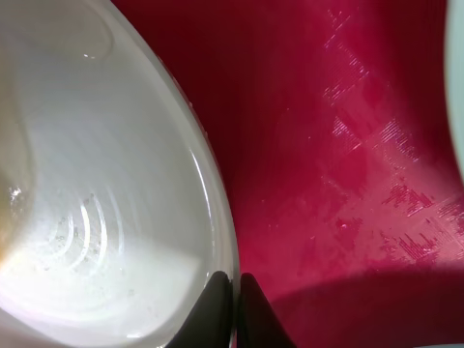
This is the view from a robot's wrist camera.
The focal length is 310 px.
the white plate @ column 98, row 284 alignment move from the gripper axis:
Left: 0.055 meters / down: 0.023 meters.
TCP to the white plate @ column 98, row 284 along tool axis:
0.024 meters.
